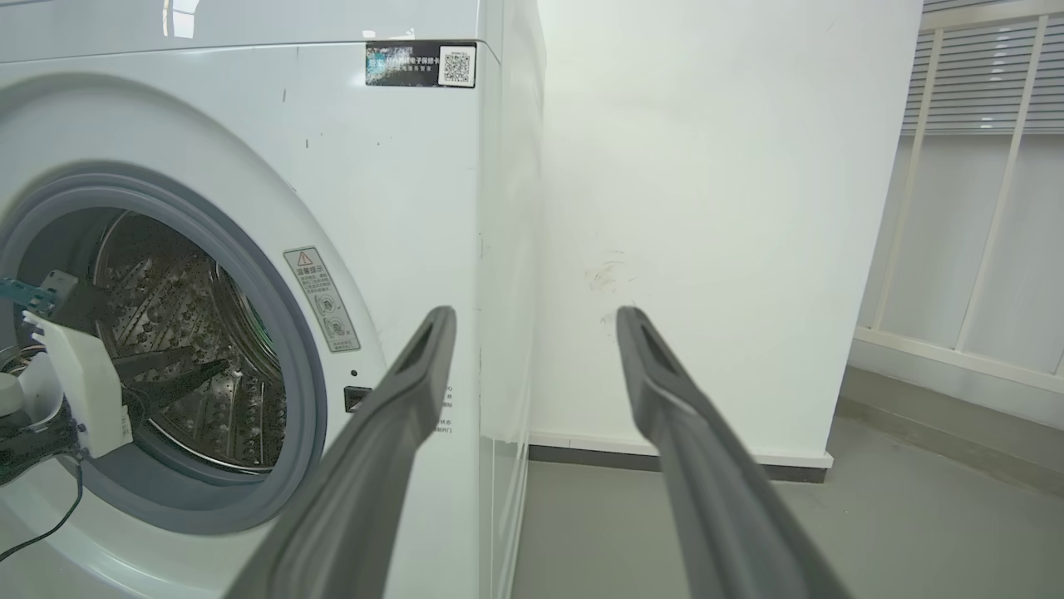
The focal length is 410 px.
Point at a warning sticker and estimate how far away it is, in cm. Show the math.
Location: (304, 260)
Edge pixels: (299, 249), (348, 350)
Size in the image = sqrt((348 - 299)^2 + (350 - 249)^2) = 112 px
True size ≈ 8.2 cm
Depth = focal length * true size / size in the image = 410 * 8.2 / 112 = 30.0 cm
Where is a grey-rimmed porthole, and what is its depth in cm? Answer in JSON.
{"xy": [109, 223], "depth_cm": 39.2}
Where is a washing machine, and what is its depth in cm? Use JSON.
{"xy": [271, 150], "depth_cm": 25.9}
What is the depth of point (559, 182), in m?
0.858
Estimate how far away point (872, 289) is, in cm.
129.2
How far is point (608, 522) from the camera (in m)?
0.823
